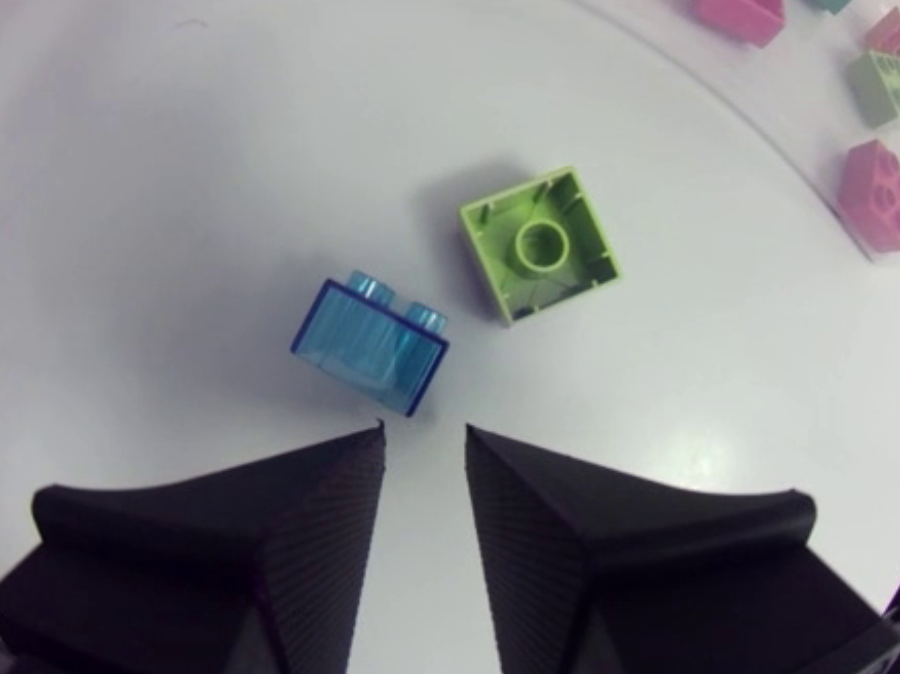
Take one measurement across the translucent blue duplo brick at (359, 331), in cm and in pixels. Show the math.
True size: about 3.1 cm
Edge pixels: (313, 307), (433, 370)
Apparent size = sqrt((433 - 313)^2 + (370 - 307)^2) = 136 px
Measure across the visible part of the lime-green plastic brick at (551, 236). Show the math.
True size: about 3.2 cm
Edge pixels: (481, 267), (596, 218)
Apparent size = sqrt((596 - 481)^2 + (267 - 218)^2) = 125 px
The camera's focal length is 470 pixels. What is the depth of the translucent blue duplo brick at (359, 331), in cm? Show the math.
Depth = focal length * true size / apparent size = 470 * 3.1 / 136 = 10.7 cm
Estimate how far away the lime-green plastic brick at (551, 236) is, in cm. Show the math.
Depth = focal length * true size / apparent size = 470 * 3.2 / 125 = 12.0 cm
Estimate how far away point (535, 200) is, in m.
0.117
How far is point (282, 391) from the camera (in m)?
0.134
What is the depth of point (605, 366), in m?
0.130
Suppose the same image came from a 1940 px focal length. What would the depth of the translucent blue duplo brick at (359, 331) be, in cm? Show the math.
Depth = focal length * true size / apparent size = 1940 * 3.1 / 136 = 44.2 cm
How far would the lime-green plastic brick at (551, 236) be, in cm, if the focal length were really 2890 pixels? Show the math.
Depth = focal length * true size / apparent size = 2890 * 3.2 / 125 = 74.0 cm
